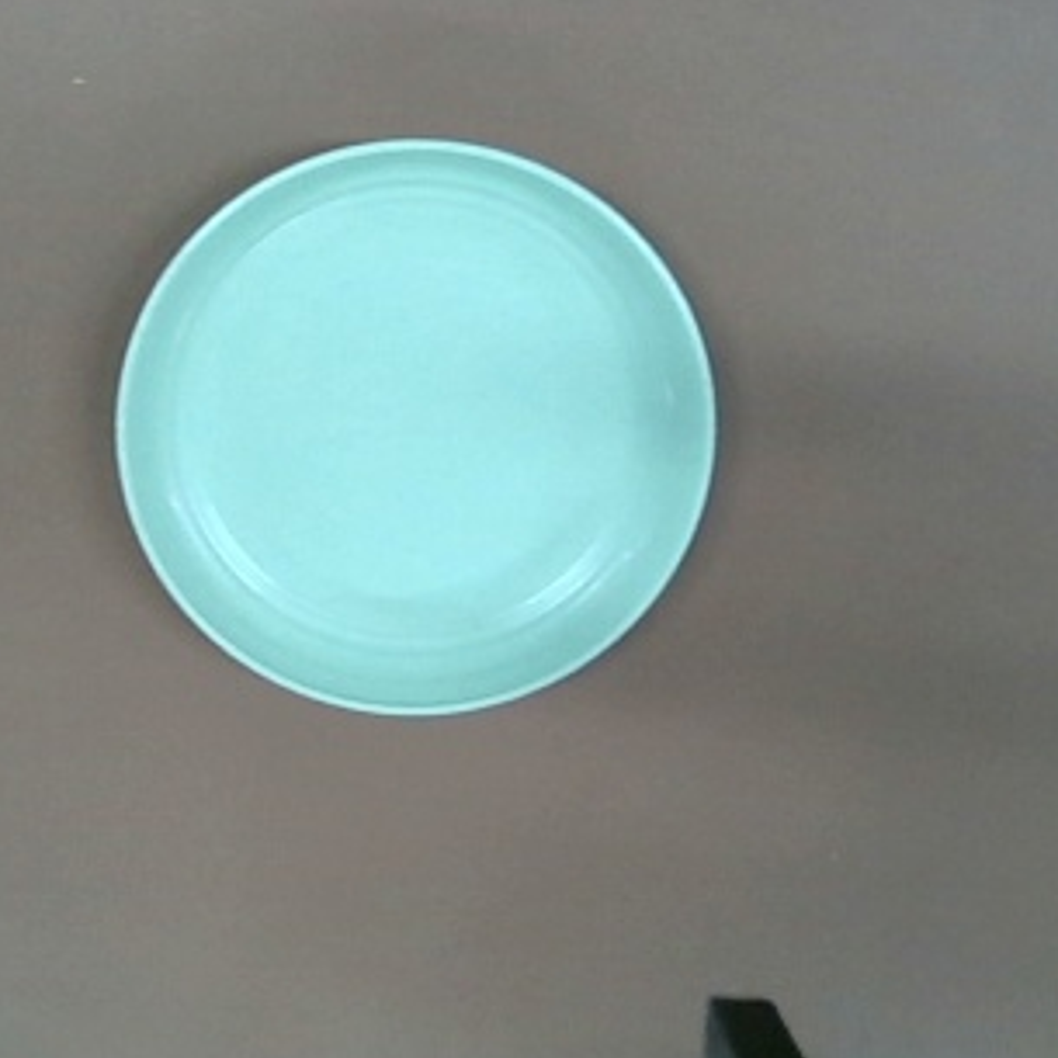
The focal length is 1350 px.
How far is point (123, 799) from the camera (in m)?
0.523
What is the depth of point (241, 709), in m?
0.509
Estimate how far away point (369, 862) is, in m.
0.532
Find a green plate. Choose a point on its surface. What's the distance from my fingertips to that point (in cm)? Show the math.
Where the fingertips would meet: at (322, 1028), depth ≈ 16.4 cm
Green plate: at (411, 424), depth ≈ 46.5 cm
Forward = object depth - fingertip depth = 46.5 - 16.4 = 30.1 cm
Right of the fingertips ≈ 1.1 cm
Down from the fingertips ≈ -9.9 cm
Distance = √(forward² + right² + down²) = √(30.1² + 1.1² + (-9.9)²) = 31.7 cm
